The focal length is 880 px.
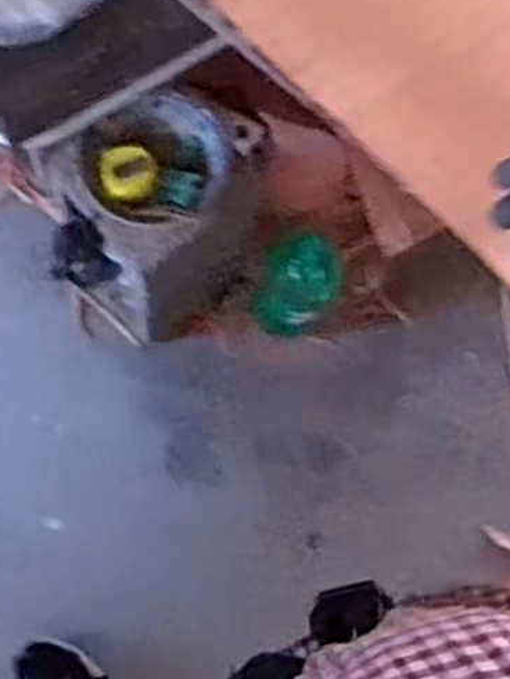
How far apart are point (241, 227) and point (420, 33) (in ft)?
1.52

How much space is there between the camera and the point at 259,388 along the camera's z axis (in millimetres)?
1330

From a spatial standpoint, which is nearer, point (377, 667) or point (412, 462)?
point (377, 667)

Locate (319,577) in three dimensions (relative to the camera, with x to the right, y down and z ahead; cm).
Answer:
(8.7, 33.0, 130.0)

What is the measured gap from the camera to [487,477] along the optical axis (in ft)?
4.53

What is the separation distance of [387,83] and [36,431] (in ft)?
3.10

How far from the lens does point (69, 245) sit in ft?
4.01

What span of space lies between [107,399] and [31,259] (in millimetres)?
259

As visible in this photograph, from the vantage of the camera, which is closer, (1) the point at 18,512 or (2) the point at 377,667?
(2) the point at 377,667

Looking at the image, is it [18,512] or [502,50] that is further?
[18,512]

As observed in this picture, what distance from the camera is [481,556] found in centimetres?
135.2

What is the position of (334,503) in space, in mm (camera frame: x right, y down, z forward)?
(111, 232, 1319)

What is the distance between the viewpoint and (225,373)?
1334mm

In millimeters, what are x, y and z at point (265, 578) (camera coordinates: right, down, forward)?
(11, 336, 1308)

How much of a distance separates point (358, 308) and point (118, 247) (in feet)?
1.62

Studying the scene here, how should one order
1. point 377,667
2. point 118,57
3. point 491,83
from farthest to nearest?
point 118,57, point 491,83, point 377,667

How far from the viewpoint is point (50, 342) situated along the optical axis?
138.9 cm

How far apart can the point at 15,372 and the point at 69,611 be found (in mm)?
367

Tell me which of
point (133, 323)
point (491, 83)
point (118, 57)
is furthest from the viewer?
point (133, 323)

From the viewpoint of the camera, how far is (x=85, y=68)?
0.79 meters

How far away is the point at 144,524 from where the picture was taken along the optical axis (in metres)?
1.34

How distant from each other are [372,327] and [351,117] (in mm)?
827

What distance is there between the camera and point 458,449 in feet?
4.55
